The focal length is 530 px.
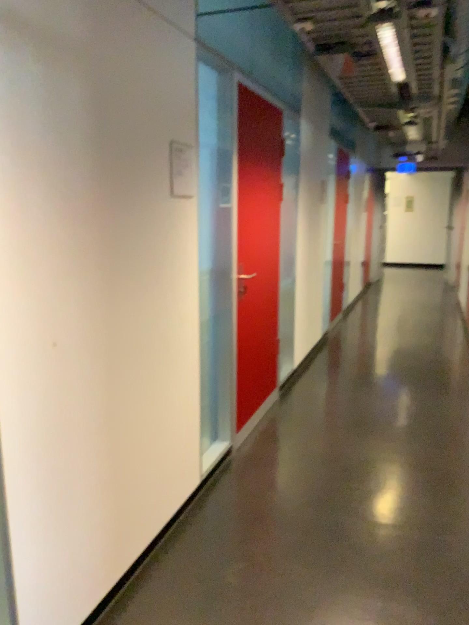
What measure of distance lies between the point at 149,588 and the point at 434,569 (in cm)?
115

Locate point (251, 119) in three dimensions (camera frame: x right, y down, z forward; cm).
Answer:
(11, -111, 315)

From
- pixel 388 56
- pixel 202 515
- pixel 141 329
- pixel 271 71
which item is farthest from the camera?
pixel 271 71

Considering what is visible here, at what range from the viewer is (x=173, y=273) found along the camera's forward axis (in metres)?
2.21

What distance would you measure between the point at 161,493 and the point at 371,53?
254 cm

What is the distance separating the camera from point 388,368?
15.8ft

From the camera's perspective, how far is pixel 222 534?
235 centimetres

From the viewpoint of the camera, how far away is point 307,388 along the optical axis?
14.4ft

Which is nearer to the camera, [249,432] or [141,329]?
[141,329]

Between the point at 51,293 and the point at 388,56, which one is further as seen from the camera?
the point at 388,56

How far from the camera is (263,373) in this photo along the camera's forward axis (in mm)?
3320

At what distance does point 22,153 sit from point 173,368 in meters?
1.19

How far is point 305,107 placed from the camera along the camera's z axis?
373 centimetres

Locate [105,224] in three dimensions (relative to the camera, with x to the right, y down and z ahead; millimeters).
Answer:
(-421, -266, 1725)

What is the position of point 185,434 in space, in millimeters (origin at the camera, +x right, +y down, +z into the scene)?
(-221, 597, 2436)

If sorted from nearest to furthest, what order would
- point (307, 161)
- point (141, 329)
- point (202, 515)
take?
point (141, 329) → point (202, 515) → point (307, 161)

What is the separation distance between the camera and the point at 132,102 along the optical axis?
1853 millimetres

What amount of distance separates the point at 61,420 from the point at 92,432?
7.8 inches

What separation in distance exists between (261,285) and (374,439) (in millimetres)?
1216

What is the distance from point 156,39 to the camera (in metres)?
2.06

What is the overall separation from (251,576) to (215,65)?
246 cm

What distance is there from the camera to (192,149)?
7.63 ft

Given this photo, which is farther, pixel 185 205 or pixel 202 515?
pixel 202 515
